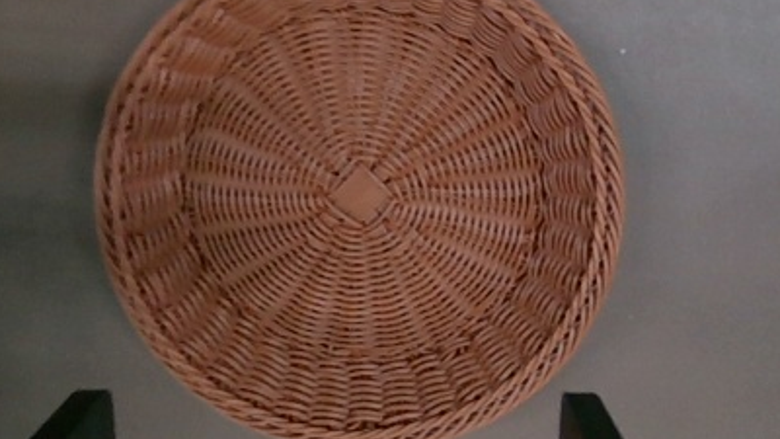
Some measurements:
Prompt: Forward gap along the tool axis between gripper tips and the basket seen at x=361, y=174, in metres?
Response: Something like 0.300 m.

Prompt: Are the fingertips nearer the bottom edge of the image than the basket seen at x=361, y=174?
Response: Yes.

